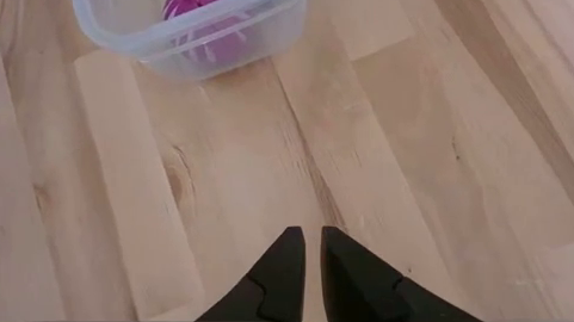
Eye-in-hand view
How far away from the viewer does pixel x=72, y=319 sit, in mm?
about 242mm

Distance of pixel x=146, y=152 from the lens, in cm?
about 26.1cm

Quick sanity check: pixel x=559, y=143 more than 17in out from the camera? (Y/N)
N

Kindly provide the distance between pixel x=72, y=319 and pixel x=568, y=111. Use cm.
about 33.6cm

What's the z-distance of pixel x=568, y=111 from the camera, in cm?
about 23.7cm

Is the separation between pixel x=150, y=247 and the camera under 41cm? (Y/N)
Y

